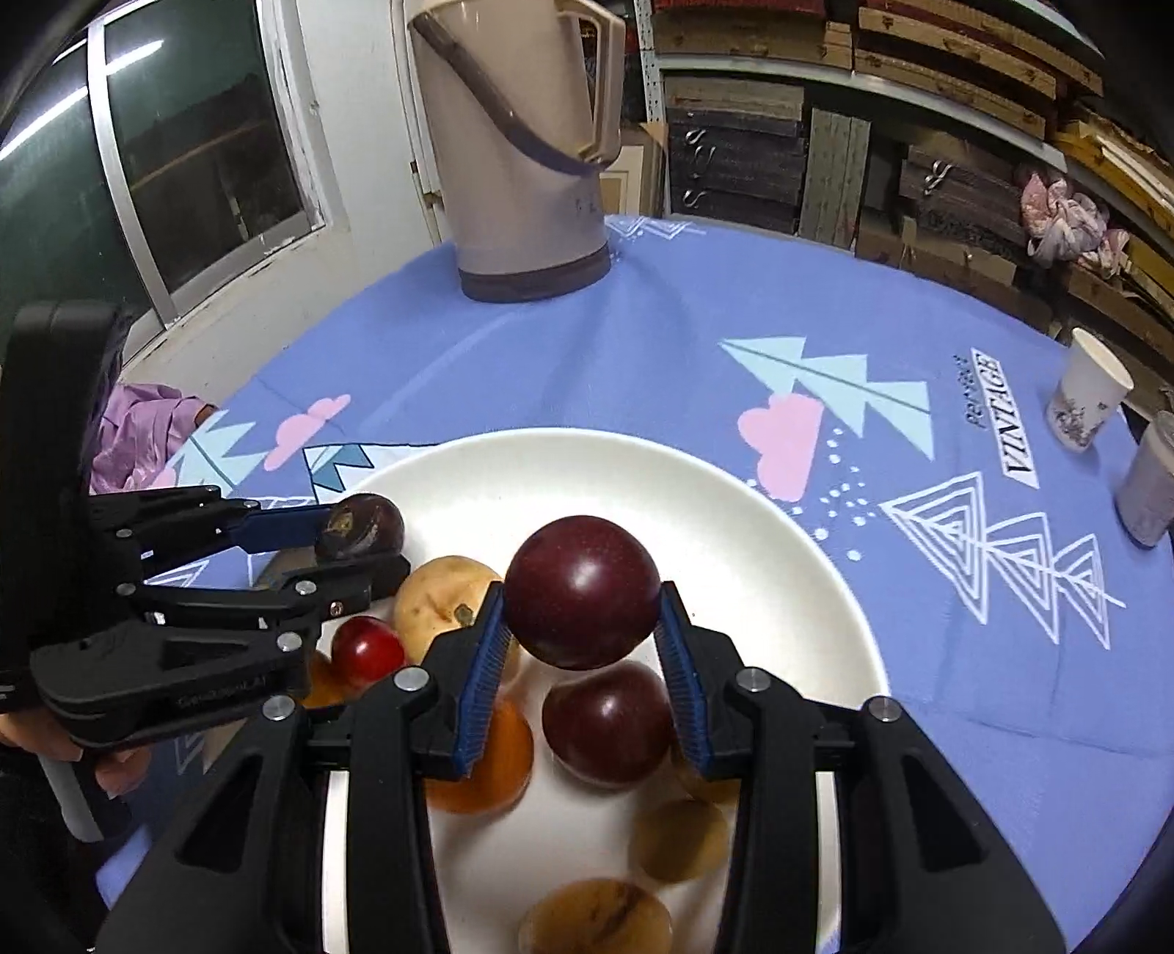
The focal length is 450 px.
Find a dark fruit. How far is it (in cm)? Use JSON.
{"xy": [580, 594], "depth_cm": 9.7}
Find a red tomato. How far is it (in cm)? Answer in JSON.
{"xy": [365, 650], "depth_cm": 14.3}
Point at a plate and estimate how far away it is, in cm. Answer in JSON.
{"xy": [752, 577], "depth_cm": 16.2}
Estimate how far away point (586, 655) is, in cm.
9.8
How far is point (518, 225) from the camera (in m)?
0.338
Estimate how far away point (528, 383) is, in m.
0.296
